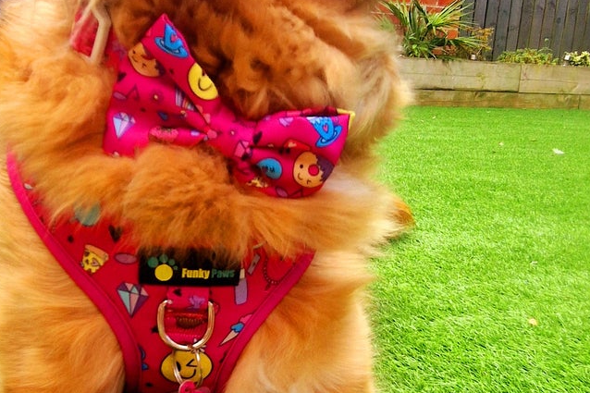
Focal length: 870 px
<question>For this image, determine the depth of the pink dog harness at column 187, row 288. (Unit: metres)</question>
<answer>0.56 m.</answer>
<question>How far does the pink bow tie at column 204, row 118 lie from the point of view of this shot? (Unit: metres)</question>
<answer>0.57 m.</answer>
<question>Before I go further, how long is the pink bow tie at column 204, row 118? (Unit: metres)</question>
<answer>0.15 m.</answer>
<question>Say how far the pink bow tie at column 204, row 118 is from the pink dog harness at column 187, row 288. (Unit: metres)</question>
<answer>0.11 m.</answer>
